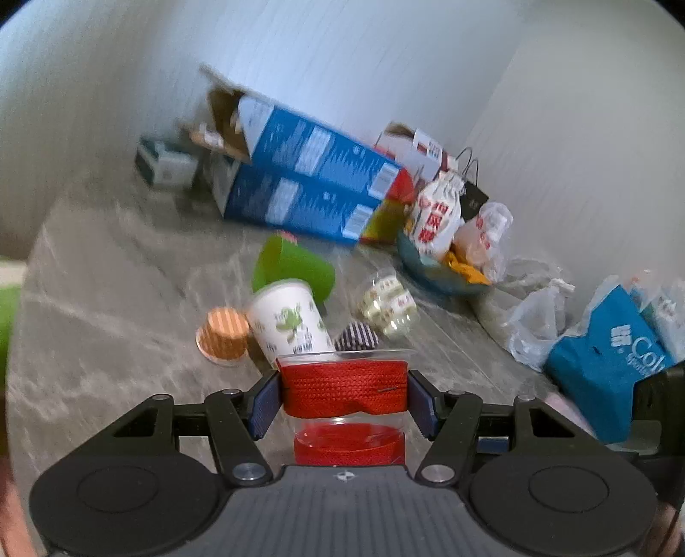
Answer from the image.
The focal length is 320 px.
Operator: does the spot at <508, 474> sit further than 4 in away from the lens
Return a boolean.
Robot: False
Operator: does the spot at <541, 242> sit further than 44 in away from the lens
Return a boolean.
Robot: False
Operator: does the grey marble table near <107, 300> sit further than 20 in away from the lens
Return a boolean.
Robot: False
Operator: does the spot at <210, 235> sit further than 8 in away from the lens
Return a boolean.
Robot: True
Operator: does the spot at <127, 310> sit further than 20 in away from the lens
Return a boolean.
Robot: False
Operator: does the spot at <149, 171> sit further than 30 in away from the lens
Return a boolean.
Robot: False
